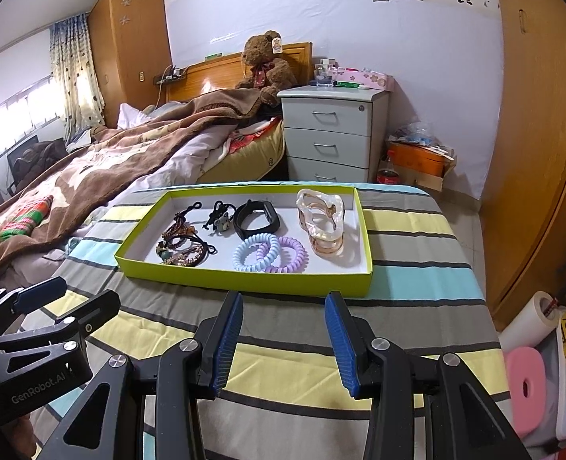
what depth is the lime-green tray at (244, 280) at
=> Approximately 21.4 centimetres.
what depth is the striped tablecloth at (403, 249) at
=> Approximately 25.4 centimetres.
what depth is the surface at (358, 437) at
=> Approximately 11.6 centimetres.
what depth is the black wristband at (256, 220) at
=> Approximately 31.6 centimetres.
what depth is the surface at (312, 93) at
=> Approximately 86.3 centimetres.
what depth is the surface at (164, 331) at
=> Approximately 19.6 centimetres.
